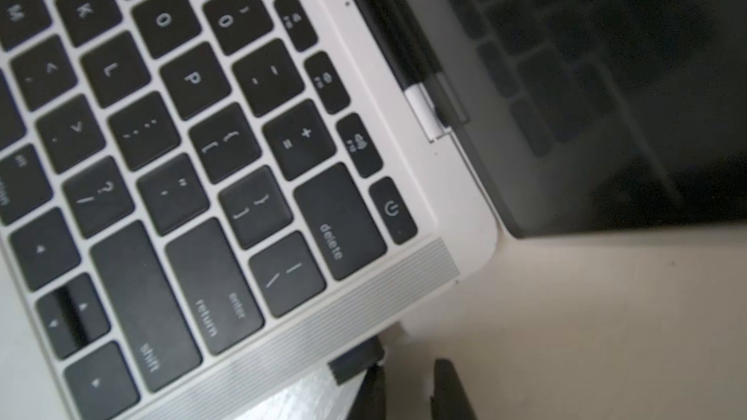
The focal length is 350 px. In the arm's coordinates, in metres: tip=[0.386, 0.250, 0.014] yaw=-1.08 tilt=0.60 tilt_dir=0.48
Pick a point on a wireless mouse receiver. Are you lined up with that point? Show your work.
Wireless mouse receiver: pixel (356, 358)
Going straight down, the gripper lands at: (399, 387)
Offset right in the image ≈ -0.011 m
Offset up in the image ≈ 0.008 m
Image right, in the arm's axes = (cos(yaw), sin(yaw)) = (cos(-1.08), sin(-1.08)) = (0.471, -0.882)
Image up, in the arm's axes = (-sin(yaw), cos(yaw)) = (0.882, 0.471)
Move = offset right × image right + offset up × image up = -0.011 × (0.471, -0.882) + 0.008 × (0.882, 0.471) = (0.002, 0.013) m
Goal = tip + move = (0.386, 0.250) + (0.002, 0.013) = (0.388, 0.263) m
Distance to move = √(0.002² + 0.013²) = 0.013 m
Lined up (within 0.02 m)? 0.013 < 0.02, so yes
